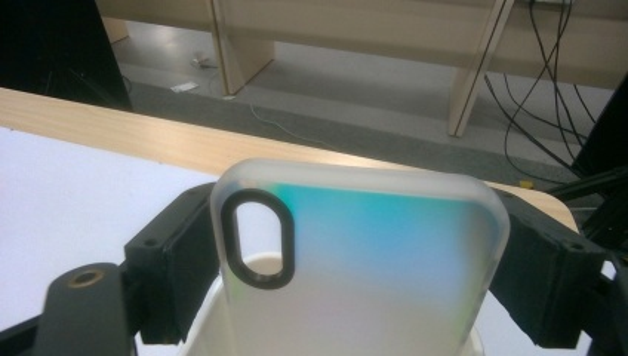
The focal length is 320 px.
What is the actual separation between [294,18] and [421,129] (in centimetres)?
77.6

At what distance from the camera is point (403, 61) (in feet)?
7.046

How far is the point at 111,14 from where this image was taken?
1623mm

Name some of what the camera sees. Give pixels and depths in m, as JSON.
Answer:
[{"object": "blue-green sheen", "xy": [356, 260], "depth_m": 0.078}]

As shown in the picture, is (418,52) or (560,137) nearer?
(418,52)

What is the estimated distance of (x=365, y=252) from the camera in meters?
0.077

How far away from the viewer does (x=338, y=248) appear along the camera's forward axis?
0.077 m

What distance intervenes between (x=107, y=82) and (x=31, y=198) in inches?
45.79

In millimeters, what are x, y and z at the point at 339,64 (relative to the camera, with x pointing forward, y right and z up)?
(2087, 168, 738)

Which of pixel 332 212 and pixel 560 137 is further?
pixel 560 137

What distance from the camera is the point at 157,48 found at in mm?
2217

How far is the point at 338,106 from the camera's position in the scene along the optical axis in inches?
66.55

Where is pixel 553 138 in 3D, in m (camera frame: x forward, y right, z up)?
(1.507, 1.129, 0.187)

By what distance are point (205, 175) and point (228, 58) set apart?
147.5cm

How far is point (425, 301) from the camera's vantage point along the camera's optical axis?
0.270ft

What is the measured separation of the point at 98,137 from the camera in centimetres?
38.8

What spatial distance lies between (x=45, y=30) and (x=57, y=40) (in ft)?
0.132

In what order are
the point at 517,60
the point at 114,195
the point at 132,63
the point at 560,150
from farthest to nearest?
the point at 132,63, the point at 560,150, the point at 517,60, the point at 114,195
